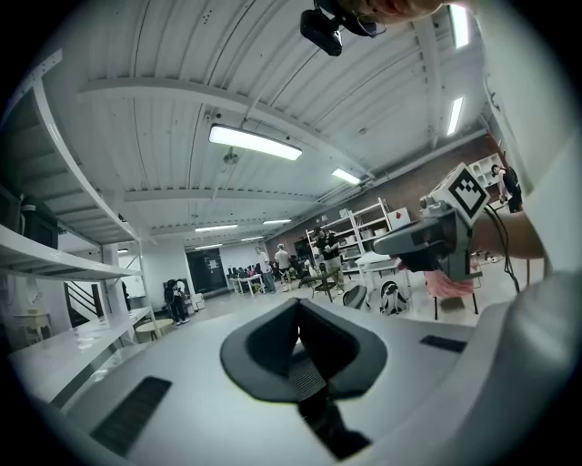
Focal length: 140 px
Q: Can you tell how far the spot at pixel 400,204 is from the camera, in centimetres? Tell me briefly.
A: In this image, the depth of the spot at pixel 400,204 is roughly 353 cm.
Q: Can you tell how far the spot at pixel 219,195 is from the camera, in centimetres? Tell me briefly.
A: In this image, the depth of the spot at pixel 219,195 is roughly 266 cm.
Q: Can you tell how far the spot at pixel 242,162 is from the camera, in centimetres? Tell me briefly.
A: In this image, the depth of the spot at pixel 242,162 is roughly 214 cm.
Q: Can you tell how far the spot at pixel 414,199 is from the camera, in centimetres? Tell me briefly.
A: In this image, the depth of the spot at pixel 414,199 is roughly 321 cm.
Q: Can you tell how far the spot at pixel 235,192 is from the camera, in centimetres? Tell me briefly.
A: In this image, the depth of the spot at pixel 235,192 is roughly 293 cm.
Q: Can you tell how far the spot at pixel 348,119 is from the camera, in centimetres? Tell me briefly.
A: In this image, the depth of the spot at pixel 348,119 is roughly 172 cm.
